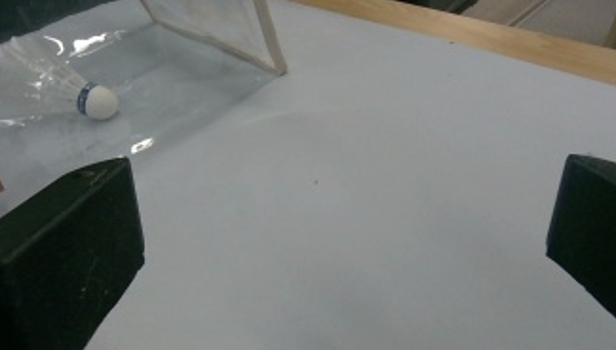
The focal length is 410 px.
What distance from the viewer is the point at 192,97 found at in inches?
13.29

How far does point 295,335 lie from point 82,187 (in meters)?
0.136

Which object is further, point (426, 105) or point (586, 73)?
point (586, 73)

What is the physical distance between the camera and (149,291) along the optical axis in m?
0.210

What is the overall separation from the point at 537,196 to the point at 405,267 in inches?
3.54

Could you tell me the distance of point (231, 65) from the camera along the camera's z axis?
37.1 cm

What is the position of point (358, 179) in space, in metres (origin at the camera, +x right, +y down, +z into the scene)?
(0.031, 0.003, 0.253)

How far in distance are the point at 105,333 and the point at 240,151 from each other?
13.6 centimetres

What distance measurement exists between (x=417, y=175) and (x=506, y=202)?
0.052m

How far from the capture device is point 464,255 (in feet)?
0.676

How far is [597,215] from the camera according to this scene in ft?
0.255

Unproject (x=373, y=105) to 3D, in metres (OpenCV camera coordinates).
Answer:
(0.049, -0.052, 0.307)

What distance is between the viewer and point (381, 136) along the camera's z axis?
11.07 inches

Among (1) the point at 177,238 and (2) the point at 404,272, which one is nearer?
(2) the point at 404,272

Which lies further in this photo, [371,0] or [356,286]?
[371,0]

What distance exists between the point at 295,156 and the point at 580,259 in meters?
0.204

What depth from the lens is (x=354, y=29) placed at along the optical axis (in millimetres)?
402

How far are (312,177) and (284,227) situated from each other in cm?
4.1

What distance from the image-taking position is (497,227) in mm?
217

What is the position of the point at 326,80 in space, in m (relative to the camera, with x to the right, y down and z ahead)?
(0.015, -0.077, 0.339)

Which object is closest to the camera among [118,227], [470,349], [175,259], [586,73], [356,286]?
[118,227]

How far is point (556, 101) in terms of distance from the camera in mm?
289

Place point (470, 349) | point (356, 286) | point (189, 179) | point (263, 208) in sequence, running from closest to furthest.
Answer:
point (470, 349) → point (356, 286) → point (263, 208) → point (189, 179)
